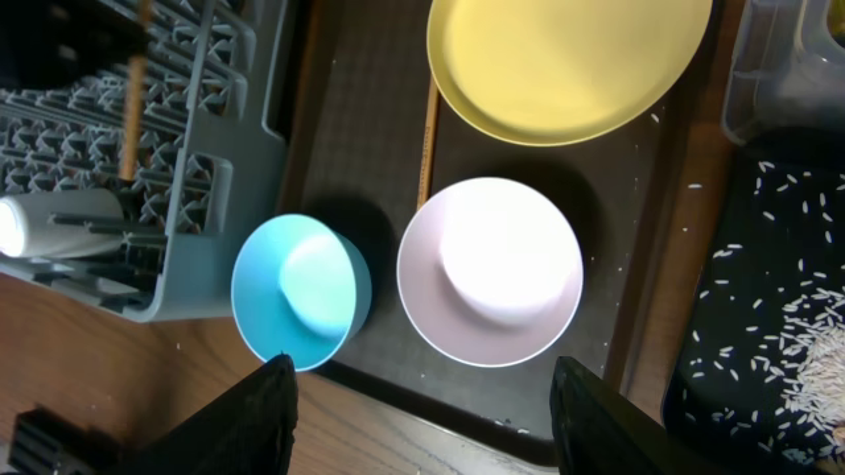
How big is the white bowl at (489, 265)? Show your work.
Real size ≈ 12.0 cm
Opposite edges: (490, 178), (490, 366)
Size in pixels = 366 − 178 = 188 px
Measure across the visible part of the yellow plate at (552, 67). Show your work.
Real size ≈ 16.5 cm
Opposite edges: (432, 73), (680, 73)
Size in pixels = 680 − 432 = 248 px
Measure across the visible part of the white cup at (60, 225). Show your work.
Real size ≈ 6.1 cm
Opposite edges: (58, 192), (63, 256)
Size in pixels = √((63 − 58)² + (256 − 192)²) = 64 px
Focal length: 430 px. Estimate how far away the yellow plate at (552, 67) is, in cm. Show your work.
Depth = focal length × real size ÷ size in pixels = 430 × 16.5 ÷ 248 = 28.6 cm
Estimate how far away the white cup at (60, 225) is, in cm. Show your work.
Depth = focal length × real size ÷ size in pixels = 430 × 6.1 ÷ 64 = 41.0 cm
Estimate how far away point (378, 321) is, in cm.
35.0
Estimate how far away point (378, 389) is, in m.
0.344
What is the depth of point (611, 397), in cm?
7.4
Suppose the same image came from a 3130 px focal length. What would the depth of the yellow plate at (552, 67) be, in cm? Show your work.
Depth = focal length × real size ÷ size in pixels = 3130 × 16.5 ÷ 248 = 208.2 cm
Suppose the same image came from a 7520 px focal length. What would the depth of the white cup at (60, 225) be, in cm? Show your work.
Depth = focal length × real size ÷ size in pixels = 7520 × 6.1 ÷ 64 = 716.8 cm
